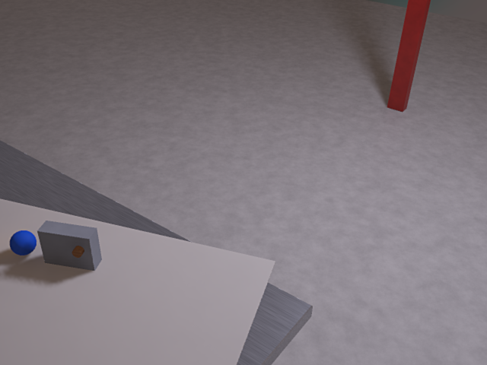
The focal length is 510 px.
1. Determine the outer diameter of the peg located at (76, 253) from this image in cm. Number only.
1.6
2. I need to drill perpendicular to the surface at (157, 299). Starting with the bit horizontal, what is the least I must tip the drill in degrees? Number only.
90
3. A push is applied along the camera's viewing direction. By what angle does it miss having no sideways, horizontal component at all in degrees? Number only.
57
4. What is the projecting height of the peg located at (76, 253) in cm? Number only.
1.1
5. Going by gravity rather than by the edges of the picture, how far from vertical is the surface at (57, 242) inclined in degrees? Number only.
0
